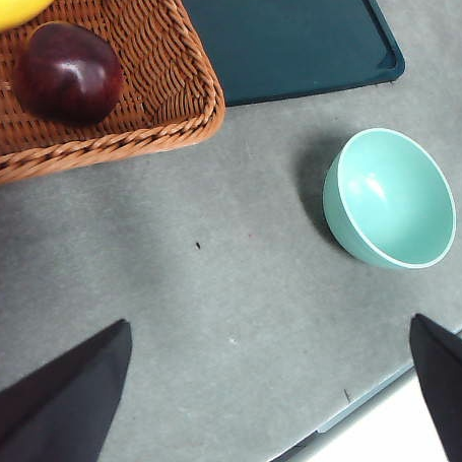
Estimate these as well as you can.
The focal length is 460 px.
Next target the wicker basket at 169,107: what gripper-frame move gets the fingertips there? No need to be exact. That's 0.07 metres left, 0.03 metres up and 0.23 metres forward.
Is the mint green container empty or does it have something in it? The mint green container is empty.
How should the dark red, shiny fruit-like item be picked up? Grip it gently around its sides so it doesn't bruise or slip.
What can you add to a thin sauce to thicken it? Cornstarch mixed with cold water
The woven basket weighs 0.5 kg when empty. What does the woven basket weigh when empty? 0.5 kg
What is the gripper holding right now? Nothing
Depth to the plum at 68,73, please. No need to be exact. 0.26 metres from the camera.
